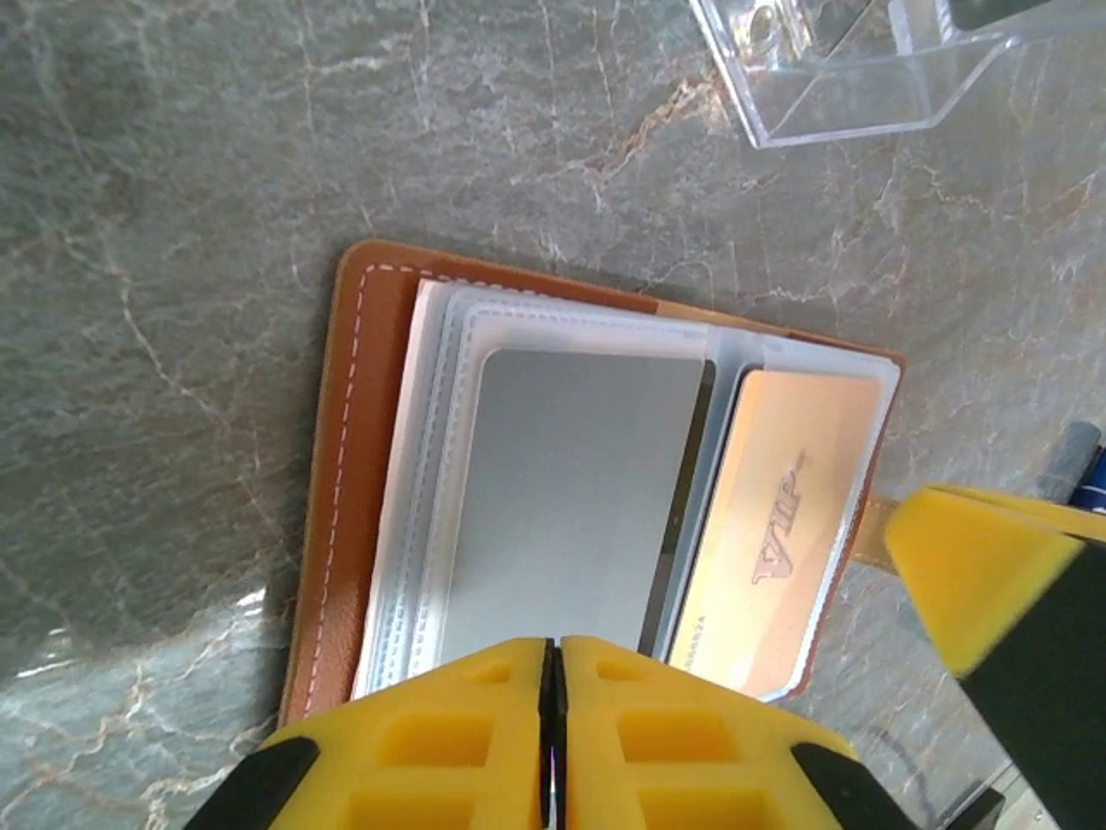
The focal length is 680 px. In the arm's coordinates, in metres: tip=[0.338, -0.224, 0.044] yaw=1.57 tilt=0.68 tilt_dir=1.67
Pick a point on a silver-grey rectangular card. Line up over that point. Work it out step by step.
Silver-grey rectangular card: pixel (579, 493)
Going straight down, the gripper lands at: (465, 590)
Error right in the image ≈ 0.023 m
Error up in the image ≈ 0.010 m
Image right, in the arm's axes = (cos(yaw), sin(yaw)) = (cos(1.57), sin(1.57)) = (0.001, 1.000)
Image up, in the arm's axes = (-sin(yaw), cos(yaw)) = (-1.000, 0.001)
Move = error right × image right + error up × image up = 0.023 × (0.001, 1.000) + 0.010 × (-1.000, 0.001) = (-0.010, 0.023) m
Target = tip + move = (0.338, -0.224) + (-0.010, 0.023) = (0.328, -0.201) m
Length of the move = √((-0.010)² + 0.023²) = 0.025 m
Lined up already (within 0.02 m)? 0.025 ≥ 0.02, so no
